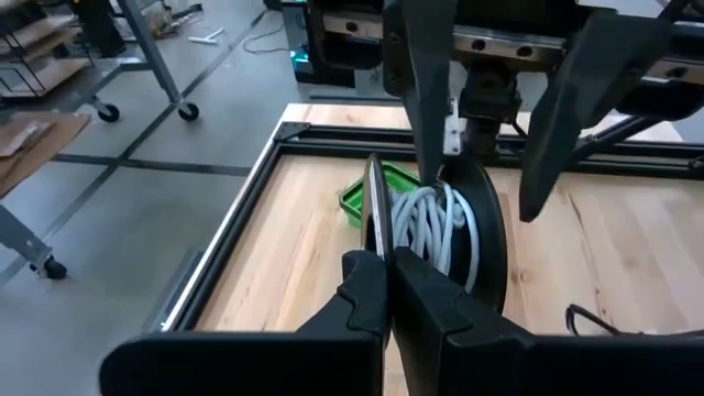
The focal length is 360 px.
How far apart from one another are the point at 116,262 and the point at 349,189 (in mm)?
1476

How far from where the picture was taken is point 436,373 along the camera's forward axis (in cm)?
6.5

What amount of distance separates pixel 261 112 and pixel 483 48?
7.621 feet

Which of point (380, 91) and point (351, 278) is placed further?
point (380, 91)

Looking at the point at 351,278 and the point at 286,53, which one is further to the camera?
the point at 286,53

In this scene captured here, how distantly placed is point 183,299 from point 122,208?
1.63 m

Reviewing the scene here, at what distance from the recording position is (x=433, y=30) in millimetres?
138

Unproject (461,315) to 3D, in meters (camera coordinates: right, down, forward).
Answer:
(0.019, 0.020, 0.064)

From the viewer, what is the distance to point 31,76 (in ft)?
5.82

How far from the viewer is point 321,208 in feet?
1.91

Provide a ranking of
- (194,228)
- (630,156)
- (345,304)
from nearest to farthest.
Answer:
(345,304) → (630,156) → (194,228)

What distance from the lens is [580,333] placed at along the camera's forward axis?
41.4 centimetres

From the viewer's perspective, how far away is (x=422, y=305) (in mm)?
71

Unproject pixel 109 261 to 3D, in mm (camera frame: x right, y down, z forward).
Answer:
(-1080, 266, 1558)

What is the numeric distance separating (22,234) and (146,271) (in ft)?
1.44

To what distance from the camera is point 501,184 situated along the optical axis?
0.59 meters

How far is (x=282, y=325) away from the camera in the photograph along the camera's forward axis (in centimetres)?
44.6
